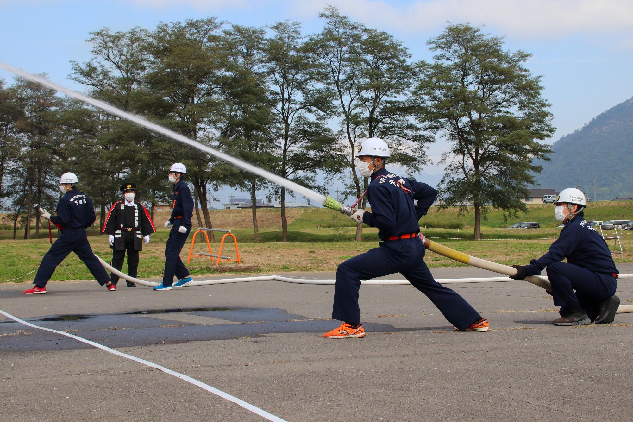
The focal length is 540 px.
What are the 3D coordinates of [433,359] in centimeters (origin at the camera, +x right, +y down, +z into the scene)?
(103, 131, 478)

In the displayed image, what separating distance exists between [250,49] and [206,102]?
8869 millimetres

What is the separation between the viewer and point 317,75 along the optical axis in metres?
43.1

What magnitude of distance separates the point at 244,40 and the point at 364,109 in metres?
10.8

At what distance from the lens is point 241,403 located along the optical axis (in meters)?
3.56

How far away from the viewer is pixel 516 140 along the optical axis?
42.1 m

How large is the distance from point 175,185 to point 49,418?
7680 millimetres

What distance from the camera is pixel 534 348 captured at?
5211 millimetres

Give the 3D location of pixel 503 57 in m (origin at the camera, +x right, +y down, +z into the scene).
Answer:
(15.53, -12.73, 45.00)

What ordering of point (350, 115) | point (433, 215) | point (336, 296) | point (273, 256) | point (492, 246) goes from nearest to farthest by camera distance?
1. point (336, 296)
2. point (273, 256)
3. point (492, 246)
4. point (350, 115)
5. point (433, 215)

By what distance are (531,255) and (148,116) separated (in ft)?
79.5

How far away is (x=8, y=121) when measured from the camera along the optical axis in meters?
48.0

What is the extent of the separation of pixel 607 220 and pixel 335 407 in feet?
244

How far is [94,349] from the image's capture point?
5.08m

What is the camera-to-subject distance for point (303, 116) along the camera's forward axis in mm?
43781

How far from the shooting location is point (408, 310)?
25.4 ft

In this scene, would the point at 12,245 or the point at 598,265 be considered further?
the point at 12,245

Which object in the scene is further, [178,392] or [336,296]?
[336,296]

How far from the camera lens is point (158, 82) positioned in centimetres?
3484

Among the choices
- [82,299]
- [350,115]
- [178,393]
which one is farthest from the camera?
[350,115]

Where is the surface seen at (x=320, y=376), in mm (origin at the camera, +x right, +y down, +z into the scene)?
(28, 1298, 4238)

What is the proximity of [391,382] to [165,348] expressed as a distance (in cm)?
225

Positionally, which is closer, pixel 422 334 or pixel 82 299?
pixel 422 334
